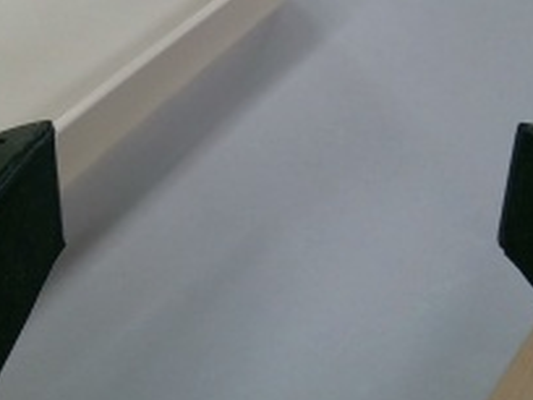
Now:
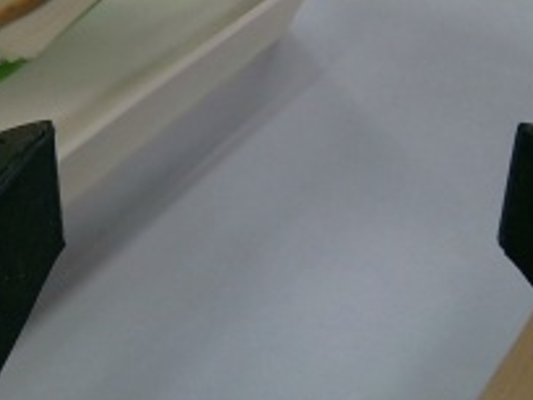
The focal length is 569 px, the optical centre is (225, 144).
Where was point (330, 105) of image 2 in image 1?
[337, 74]
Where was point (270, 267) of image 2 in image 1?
[274, 251]
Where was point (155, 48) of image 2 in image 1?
[148, 20]
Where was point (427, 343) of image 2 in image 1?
[443, 326]
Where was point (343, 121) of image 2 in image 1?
[351, 91]
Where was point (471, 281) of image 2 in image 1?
[490, 258]
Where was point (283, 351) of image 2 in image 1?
[290, 340]
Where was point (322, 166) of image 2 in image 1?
[329, 140]
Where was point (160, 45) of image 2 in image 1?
[153, 17]
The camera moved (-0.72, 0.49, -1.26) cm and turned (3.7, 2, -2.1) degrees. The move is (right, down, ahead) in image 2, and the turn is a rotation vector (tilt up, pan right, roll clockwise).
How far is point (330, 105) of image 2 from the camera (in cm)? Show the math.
Same point in image 1: (337, 74)
Lens distortion: small
Without the rotation = (337, 74) rotated by (-3.7, -2, 2.1) degrees = (318, 115)
Shift in x = 318 - 330 = -12 px
Pixels from centre = 318 - 225 = 93 px
Depth = (focal length · move right - pixels from centre · move ahead) / shift = (569 · (-0.72) - 93 · (-1.26)) / (-12) = (-409.68 - (-117.18)) / (-12) = -292.5 / (-12) = 24.4 cm
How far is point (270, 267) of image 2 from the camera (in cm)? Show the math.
Same point in image 1: (274, 251)
Lens distortion: small
Without the rotation = (274, 251) rotated by (-3.7, -2, 2.1) degrees = (250, 291)
Shift in y = 291 - 267 = 24 px
Pixels from centre = 291 - 144 = 147 px
Depth = (focal length · move down - pixels from centre · move ahead) / shift = (569 · 0.49 - 147 · (-1.26)) / 24 = (278.81 - (-185.22)) / 24 = 464.03 / 24 = 19.3 cm
